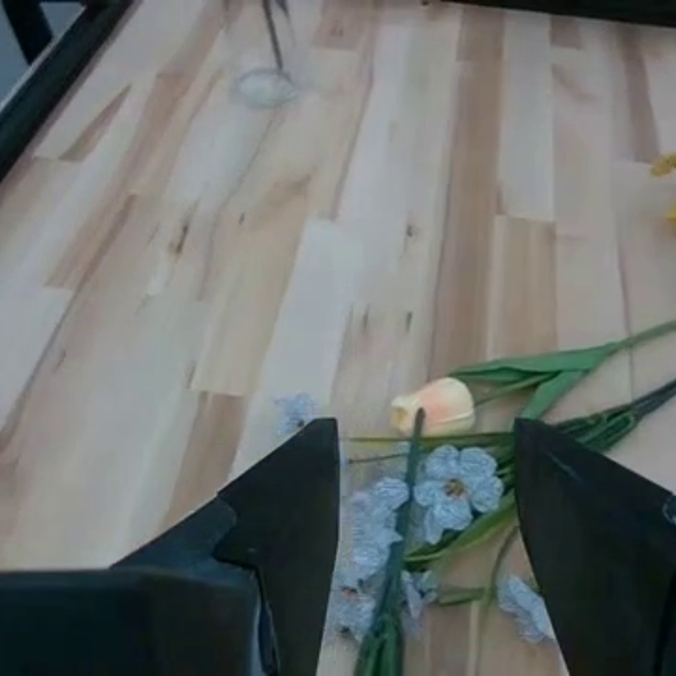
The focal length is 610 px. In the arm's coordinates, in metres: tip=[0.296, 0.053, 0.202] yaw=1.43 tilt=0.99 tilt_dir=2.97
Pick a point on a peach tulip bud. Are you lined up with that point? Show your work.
Peach tulip bud: pixel (442, 397)
Spot straight below the gripper: (375, 656)
Offset right in the image ≈ 0.035 m
Offset up in the image ≈ 0.123 m
Image right, in the arm's axes = (cos(yaw), sin(yaw)) = (cos(1.43), sin(1.43)) = (0.140, 0.990)
Image up, in the arm's axes = (-sin(yaw), cos(yaw)) = (-0.990, 0.140)
Move = offset right × image right + offset up × image up = 0.035 × (0.140, 0.990) + 0.123 × (-0.990, 0.140) = (-0.117, 0.052) m
New position = tip + move = (0.296, 0.053) + (-0.117, 0.052) = (0.179, 0.105) m
Length of the move = √((-0.117)² + 0.052²) = 0.128 m
Lined up (within 0.02 m)? 0.128 ≥ 0.02, so no
